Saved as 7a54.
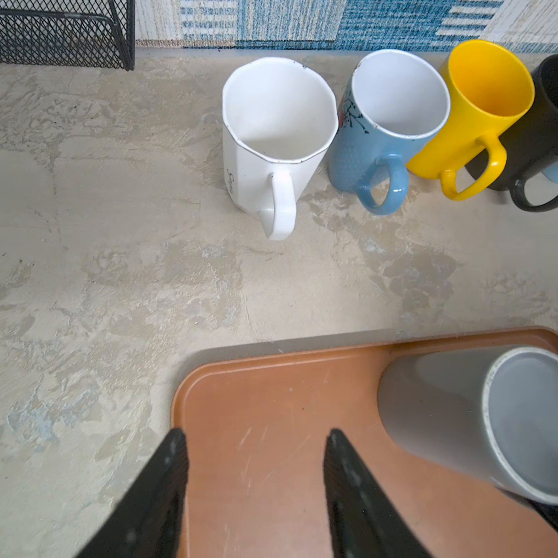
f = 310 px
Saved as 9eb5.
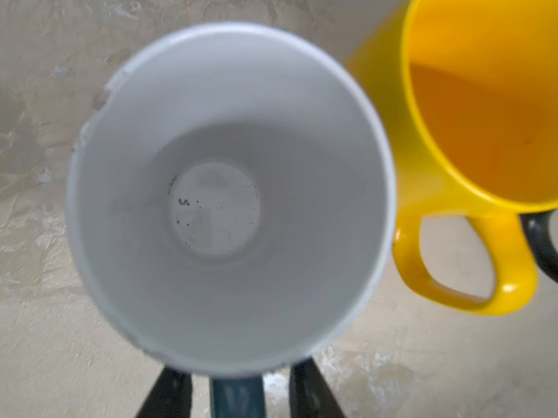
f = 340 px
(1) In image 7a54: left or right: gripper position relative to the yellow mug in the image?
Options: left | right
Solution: left
